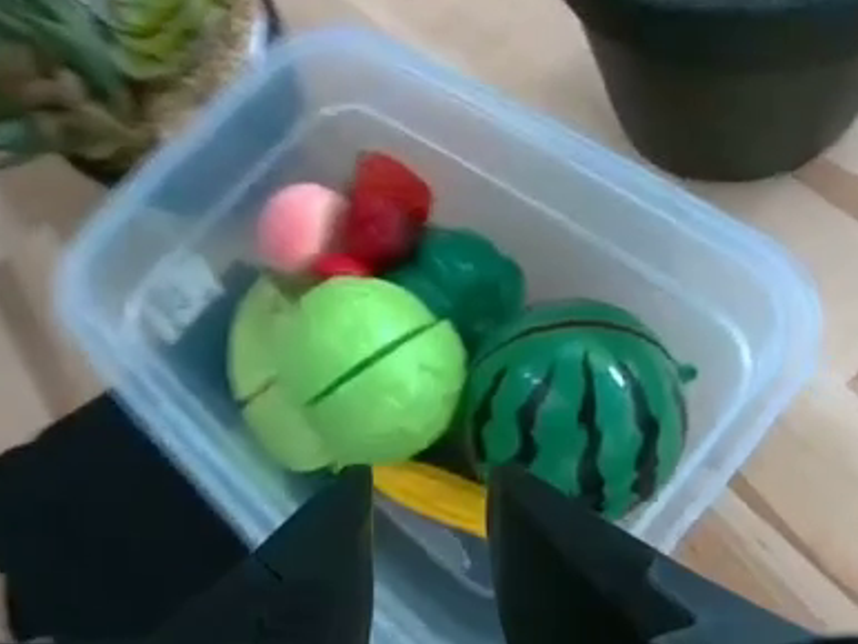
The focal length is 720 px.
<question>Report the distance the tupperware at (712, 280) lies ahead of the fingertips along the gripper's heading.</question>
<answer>The tupperware at (712, 280): 6.8cm.</answer>
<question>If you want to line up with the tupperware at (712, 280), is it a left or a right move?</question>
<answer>That's right.</answer>
